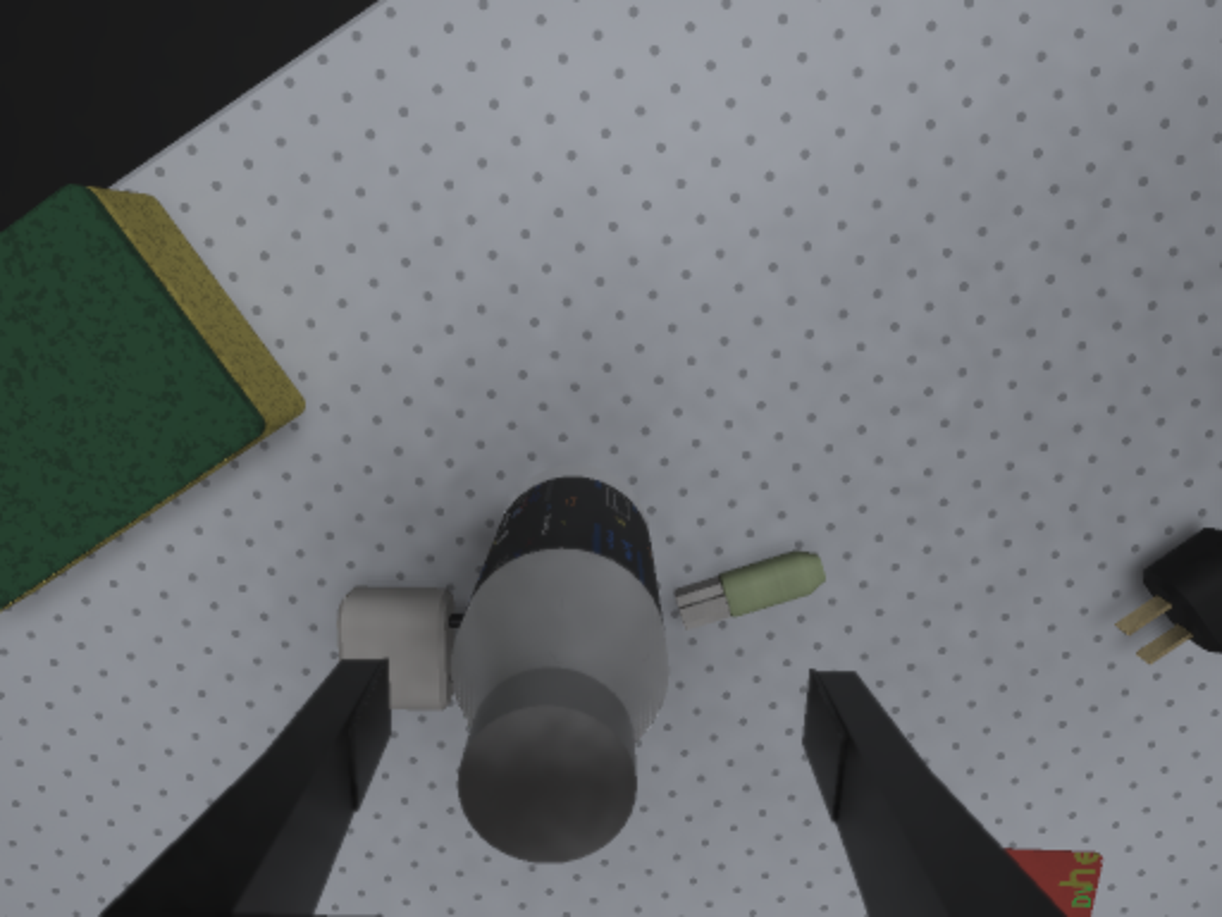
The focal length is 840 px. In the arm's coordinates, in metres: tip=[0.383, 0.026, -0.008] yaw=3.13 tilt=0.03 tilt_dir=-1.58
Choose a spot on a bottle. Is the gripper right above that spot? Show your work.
Bottle: pixel (559, 667)
Spot straight below the gripper: (599, 631)
Error right in the picture ≈ -0.007 m
Error up in the picture ≈ -0.002 m
Picture right, in the arm's axes = (cos(yaw), sin(yaw)) = (cos(3.13), sin(3.13)) = (-1.000, 0.012)
Picture up, in the arm's axes = (-sin(yaw), cos(yaw)) = (-0.012, -1.000)
Move = error right * picture right + error up * picture up = -0.007 * (-1.000, 0.012) + (-0.002) * (-0.012, -1.000) = (0.007, 0.002) m
New position = tip + move = (0.383, 0.026) + (0.007, 0.002) = (0.390, 0.028) m
Distance to move = sqrt(0.007^2 + 0.002^2) = 0.007 m
Lined up (within 0.02 m)? 0.007 < 0.02, so yes
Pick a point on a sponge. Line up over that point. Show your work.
Sponge: pixel (115, 378)
Spot straight below the gripper: (599, 631)
Error right in the picture ≈ -0.124 m
Error up in the picture ≈ 0.036 m
Picture right, in the arm's axes = (cos(yaw), sin(yaw)) = (cos(3.13), sin(3.13)) = (-1.000, 0.012)
Picture up, in the arm's axes = (-sin(yaw), cos(yaw)) = (-0.012, -1.000)
Move = error right * picture right + error up * picture up = -0.124 * (-1.000, 0.012) + 0.036 * (-0.012, -1.000) = (0.124, -0.037) m
New position = tip + move = (0.383, 0.026) + (0.124, -0.037) = (0.507, -0.011) m
Distance to move = sqrt(0.124^2 + (-0.037)^2) = 0.129 m
Lined up before the move (within 0.02 m)? 0.129 >= 0.02, so no
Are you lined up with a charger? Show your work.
Charger: pixel (406, 638)
Spot straight below the gripper: (599, 631)
Error right in the picture ≈ -0.057 m
Error up in the picture ≈ -0.043 m
Picture right, in the arm's axes = (cos(yaw), sin(yaw)) = (cos(3.13), sin(3.13)) = (-1.000, 0.012)
Picture up, in the arm's axes = (-sin(yaw), cos(yaw)) = (-0.012, -1.000)
Move = error right * picture right + error up * picture up = -0.057 * (-1.000, 0.012) + (-0.043) * (-0.012, -1.000) = (0.058, 0.042) m
New position = tip + move = (0.383, 0.026) + (0.058, 0.042) = (0.441, 0.068) m
Distance to move = sqrt(0.058^2 + 0.042^2) = 0.072 m
Lined up (within 0.02 m)? 0.072 >= 0.02, so no
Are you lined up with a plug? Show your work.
Plug: pixel (750, 588)
Spot straight below the gripper: (599, 631)
Error right in the picture ≈ 0.046 m
Error up in the picture ≈ -0.027 m, after correcting for the viewing angle (in raw pixels, the point is above the landing spot)
Picture right, in the arm's axes = (cos(yaw), sin(yaw)) = (cos(3.13), sin(3.13)) = (-1.000, 0.012)
Picture up, in the arm's axes = (-sin(yaw), cos(yaw)) = (-0.012, -1.000)
Move = error right * picture right + error up * picture up = 0.046 * (-1.000, 0.012) + (-0.027) * (-0.012, -1.000) = (-0.046, 0.028) m
New position = tip + move = (0.383, 0.026) + (-0.046, 0.028) = (0.337, 0.054) m
Distance to move = sqrt((-0.046)^2 + 0.028^2) = 0.054 m
Lined up (within 0.02 m)? 0.054 >= 0.02, so no
